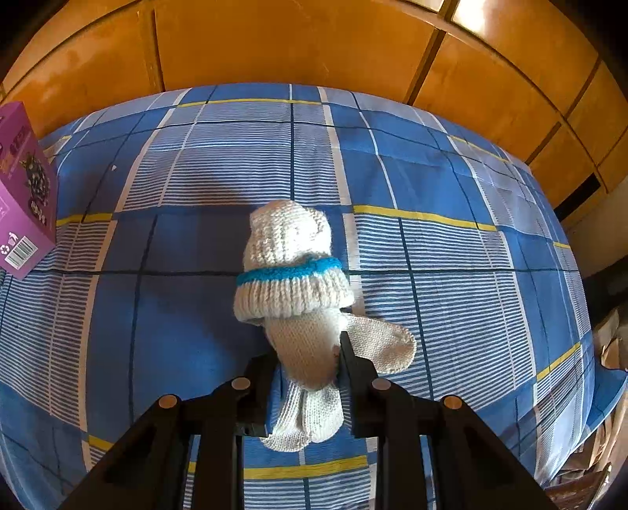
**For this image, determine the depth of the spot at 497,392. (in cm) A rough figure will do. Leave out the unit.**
12

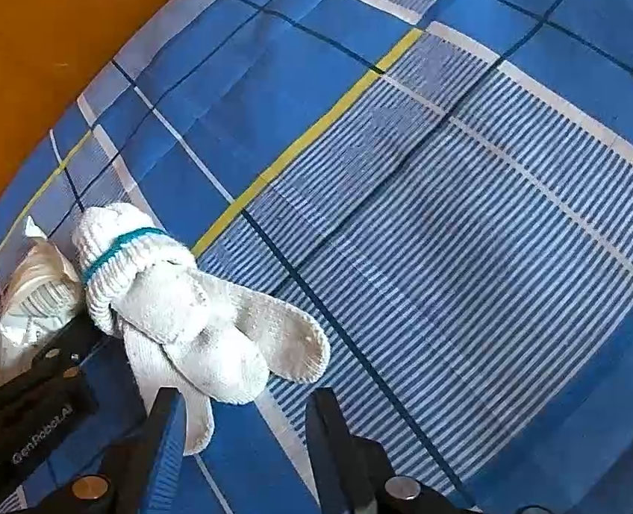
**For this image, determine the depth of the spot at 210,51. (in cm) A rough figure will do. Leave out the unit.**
26

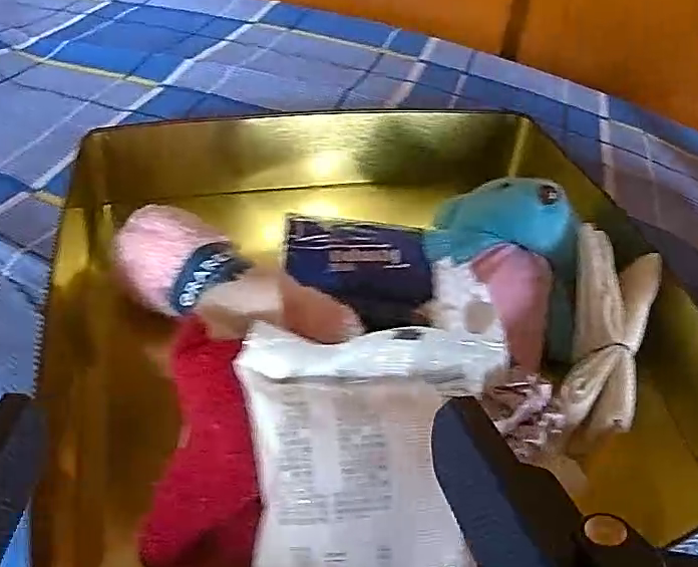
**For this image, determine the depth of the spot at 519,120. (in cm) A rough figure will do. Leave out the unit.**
38

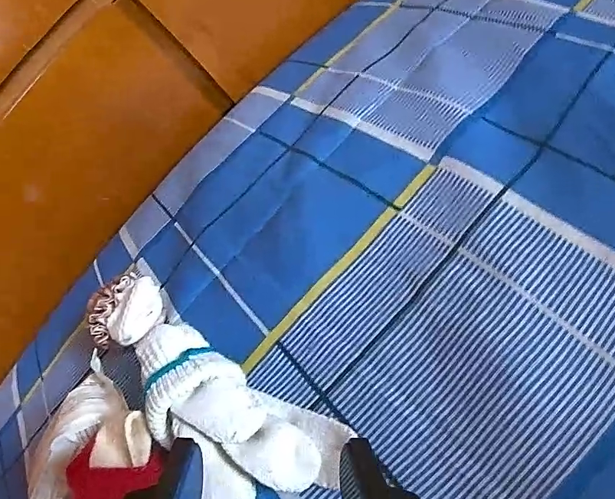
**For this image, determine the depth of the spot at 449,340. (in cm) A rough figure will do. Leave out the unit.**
19

